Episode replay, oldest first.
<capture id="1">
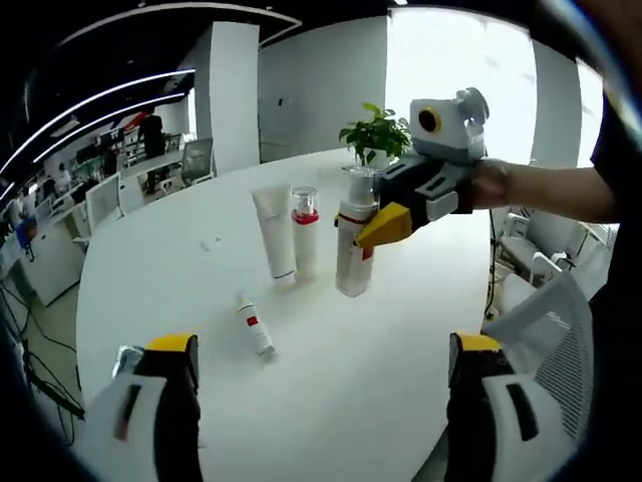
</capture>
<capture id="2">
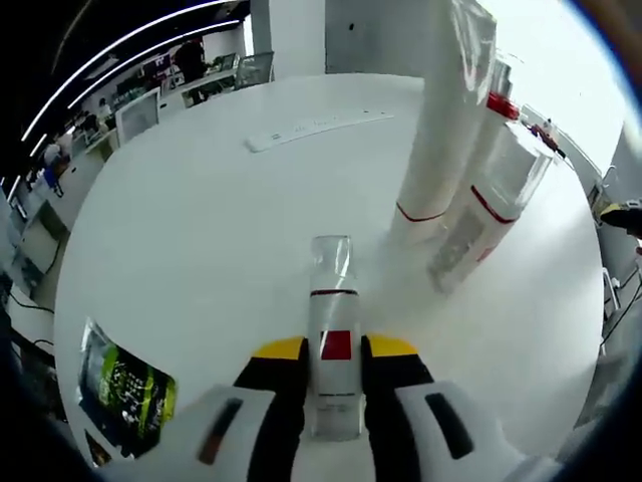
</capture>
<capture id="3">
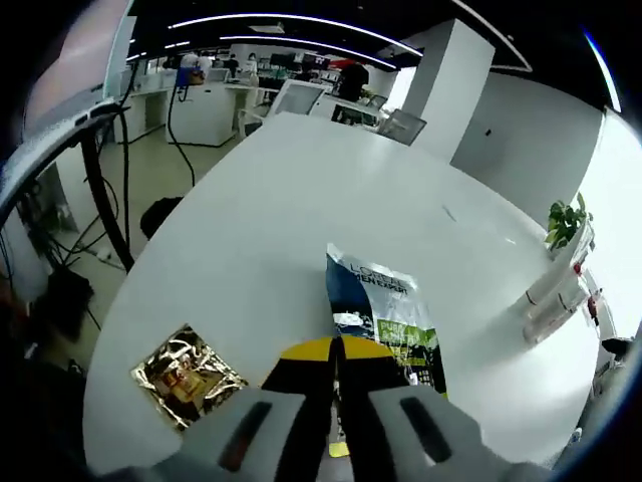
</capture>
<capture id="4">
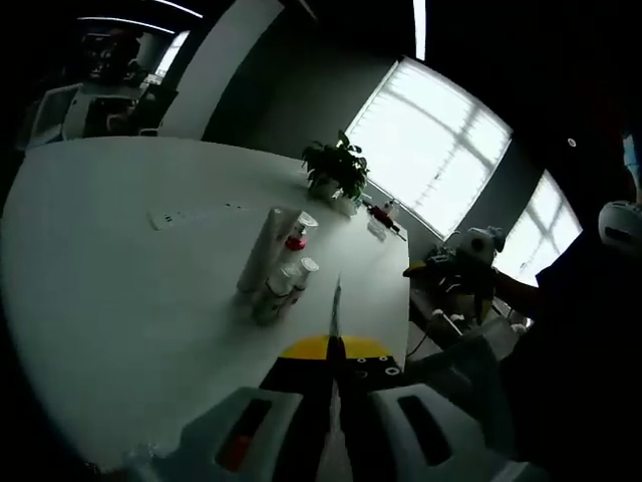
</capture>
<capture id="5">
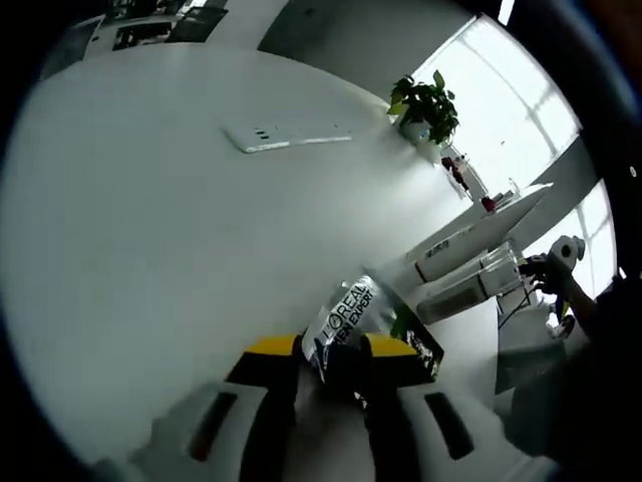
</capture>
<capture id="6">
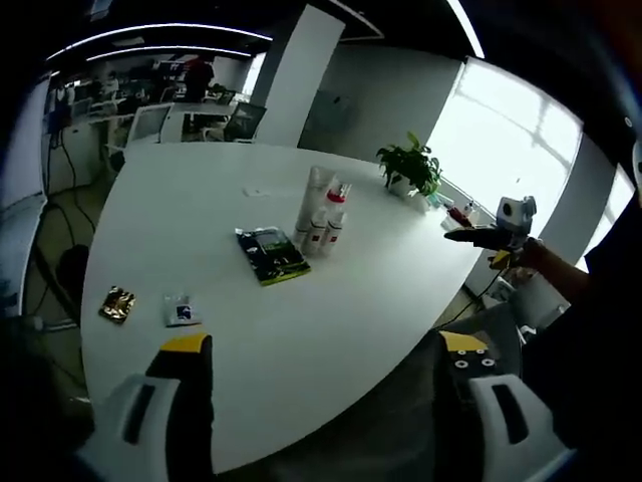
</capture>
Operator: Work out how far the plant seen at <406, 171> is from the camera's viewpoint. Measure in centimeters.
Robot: 106
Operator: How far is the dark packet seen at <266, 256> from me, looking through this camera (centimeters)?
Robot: 42
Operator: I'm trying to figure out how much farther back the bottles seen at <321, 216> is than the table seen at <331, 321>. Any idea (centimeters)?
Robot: 7
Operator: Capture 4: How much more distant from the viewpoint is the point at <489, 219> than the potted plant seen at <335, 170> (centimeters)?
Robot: 95
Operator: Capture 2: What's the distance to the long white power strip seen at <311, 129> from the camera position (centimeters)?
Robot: 31
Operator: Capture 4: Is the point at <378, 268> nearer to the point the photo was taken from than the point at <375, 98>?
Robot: Yep.
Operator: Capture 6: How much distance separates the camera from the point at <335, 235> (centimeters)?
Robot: 46
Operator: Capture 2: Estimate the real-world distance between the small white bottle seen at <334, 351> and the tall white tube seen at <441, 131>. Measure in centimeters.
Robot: 12
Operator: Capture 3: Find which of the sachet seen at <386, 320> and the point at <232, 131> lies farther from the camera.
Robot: point at <232, 131>
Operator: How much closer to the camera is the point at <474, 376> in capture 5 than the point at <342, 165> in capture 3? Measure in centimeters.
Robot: 19
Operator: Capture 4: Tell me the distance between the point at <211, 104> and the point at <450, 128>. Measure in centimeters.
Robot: 305
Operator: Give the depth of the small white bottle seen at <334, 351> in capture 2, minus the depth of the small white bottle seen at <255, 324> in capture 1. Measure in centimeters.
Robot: -18
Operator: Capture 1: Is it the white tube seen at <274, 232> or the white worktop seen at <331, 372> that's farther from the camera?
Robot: white tube
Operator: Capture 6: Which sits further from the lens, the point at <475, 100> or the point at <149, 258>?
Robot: point at <475, 100>
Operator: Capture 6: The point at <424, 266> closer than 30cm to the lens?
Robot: Nope.
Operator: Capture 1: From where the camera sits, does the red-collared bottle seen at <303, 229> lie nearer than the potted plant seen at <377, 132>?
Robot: Yep.
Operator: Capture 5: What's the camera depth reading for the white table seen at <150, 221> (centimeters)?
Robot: 11
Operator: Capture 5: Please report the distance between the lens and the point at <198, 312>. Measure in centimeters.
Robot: 10
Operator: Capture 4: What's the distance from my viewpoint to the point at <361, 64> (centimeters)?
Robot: 203
